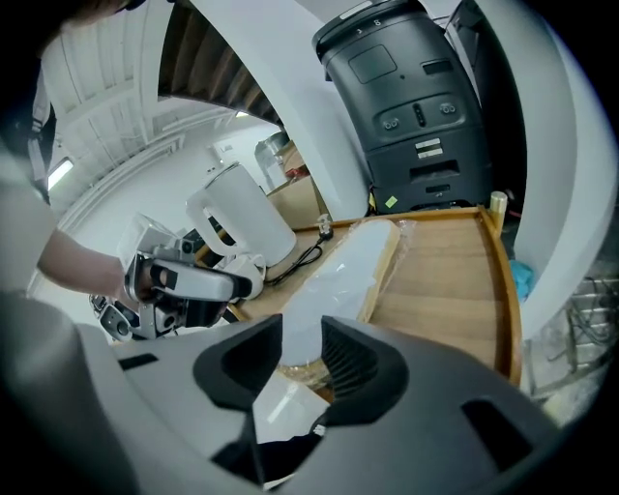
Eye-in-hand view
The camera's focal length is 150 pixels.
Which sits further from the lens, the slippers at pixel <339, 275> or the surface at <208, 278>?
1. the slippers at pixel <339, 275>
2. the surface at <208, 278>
1
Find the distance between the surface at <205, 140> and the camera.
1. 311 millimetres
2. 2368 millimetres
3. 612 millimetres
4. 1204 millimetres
2
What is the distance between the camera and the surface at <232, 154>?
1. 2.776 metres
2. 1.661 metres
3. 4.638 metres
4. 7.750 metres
1
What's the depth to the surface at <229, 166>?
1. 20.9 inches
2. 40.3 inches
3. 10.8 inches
3
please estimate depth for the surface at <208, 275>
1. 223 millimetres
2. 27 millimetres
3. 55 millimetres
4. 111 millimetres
4
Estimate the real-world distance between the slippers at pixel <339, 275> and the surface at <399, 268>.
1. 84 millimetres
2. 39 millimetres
1
